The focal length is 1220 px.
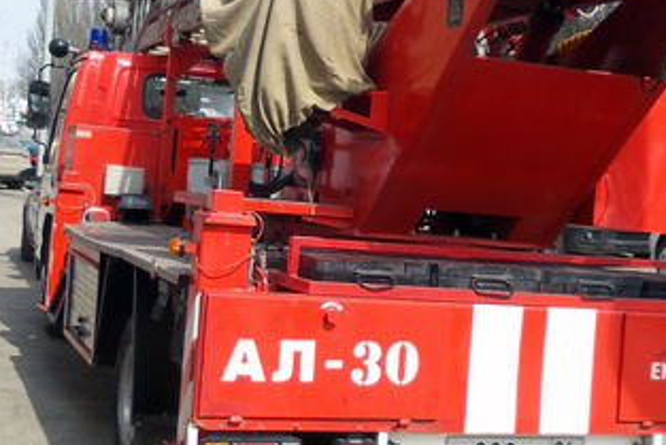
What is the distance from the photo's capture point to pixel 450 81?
494cm

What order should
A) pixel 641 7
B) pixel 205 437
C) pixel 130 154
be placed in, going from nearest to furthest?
pixel 205 437 → pixel 641 7 → pixel 130 154

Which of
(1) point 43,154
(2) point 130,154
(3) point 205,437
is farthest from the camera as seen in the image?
(1) point 43,154

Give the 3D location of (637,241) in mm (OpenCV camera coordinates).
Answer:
(1522, 95, 6078)

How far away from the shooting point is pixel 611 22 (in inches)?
215

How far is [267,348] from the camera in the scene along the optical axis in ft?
14.5

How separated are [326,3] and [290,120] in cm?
55

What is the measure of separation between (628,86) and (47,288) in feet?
17.8

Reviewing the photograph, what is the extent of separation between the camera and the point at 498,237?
5.85 m

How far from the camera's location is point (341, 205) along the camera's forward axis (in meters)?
5.79

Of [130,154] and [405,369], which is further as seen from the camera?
[130,154]

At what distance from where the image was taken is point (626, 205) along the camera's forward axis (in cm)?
590

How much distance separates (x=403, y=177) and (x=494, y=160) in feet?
1.35

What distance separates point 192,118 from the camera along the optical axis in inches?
362

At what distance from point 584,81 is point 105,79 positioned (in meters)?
5.69

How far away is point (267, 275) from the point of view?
4.77 meters

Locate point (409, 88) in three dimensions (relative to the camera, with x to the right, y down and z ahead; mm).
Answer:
(327, -572, 5178)

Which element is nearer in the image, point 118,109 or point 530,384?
point 530,384

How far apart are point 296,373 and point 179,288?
0.75 metres

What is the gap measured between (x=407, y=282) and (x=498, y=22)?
1.34 m

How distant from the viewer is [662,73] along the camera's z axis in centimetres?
525

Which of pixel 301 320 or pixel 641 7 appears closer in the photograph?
pixel 301 320

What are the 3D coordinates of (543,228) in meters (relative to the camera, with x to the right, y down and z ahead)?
(1.00, 0.03, 5.78)
